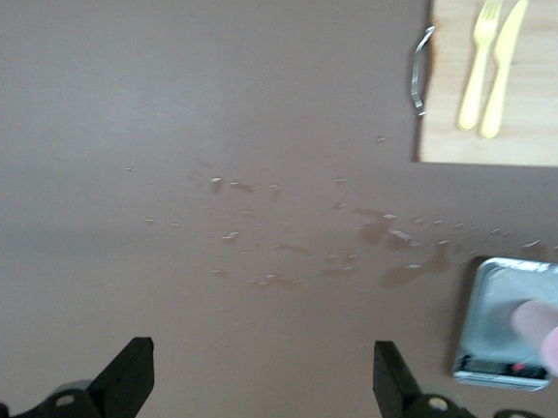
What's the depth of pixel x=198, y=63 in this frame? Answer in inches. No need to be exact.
Roughly 20 inches from the viewpoint.
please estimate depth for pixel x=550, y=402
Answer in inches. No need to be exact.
Approximately 23 inches.
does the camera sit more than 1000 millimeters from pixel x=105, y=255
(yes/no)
no
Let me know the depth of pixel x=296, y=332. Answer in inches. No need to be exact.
The camera is 23 inches from pixel x=296, y=332.
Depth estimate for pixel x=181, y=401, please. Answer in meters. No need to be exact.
0.61 meters, roughly.
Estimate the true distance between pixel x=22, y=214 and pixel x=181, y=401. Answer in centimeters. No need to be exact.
My estimate is 38 centimeters.
